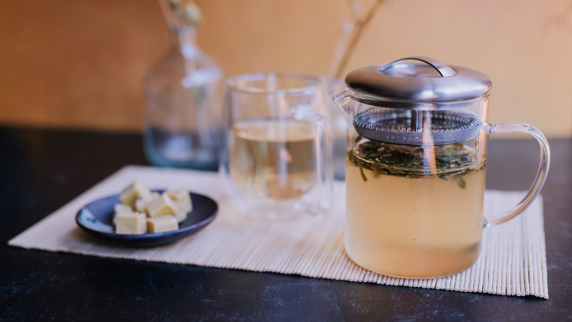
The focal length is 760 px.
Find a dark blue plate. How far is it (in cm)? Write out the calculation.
Position in the image: (106, 229)
Opposite edges: (78, 223), (214, 218)
Size in the image = √((214 - 78)² + (223 - 218)²) = 136 px
True size ≈ 10.1 cm
Distance = focal length × true size / size in the image = 760 × 10.1 / 136 = 56.4 cm
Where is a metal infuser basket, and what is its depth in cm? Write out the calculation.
Position in the image: (414, 126)
Opposite edges: (353, 125), (478, 127)
Size in the image = √((478 - 353)² + (127 - 125)²) = 125 px
True size ≈ 7.9 cm
Distance = focal length × true size / size in the image = 760 × 7.9 / 125 = 48.0 cm
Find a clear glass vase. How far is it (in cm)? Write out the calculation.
Position in the image: (183, 106)
Opposite edges: (182, 167), (186, 26)
Size in the image = √((186 - 182)² + (167 - 26)²) = 141 px
True size ≈ 14.0 cm
Distance = focal length × true size / size in the image = 760 × 14.0 / 141 = 75.5 cm
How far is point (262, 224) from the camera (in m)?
0.603
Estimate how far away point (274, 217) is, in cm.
61.6
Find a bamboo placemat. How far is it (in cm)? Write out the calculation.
Position in the image: (300, 238)
Opposite edges: (8, 242), (544, 262)
Size in the image = √((544 - 8)² + (262 - 242)²) = 536 px
True size ≈ 39.5 cm
Distance = focal length × true size / size in the image = 760 × 39.5 / 536 = 56.0 cm
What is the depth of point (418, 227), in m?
0.485
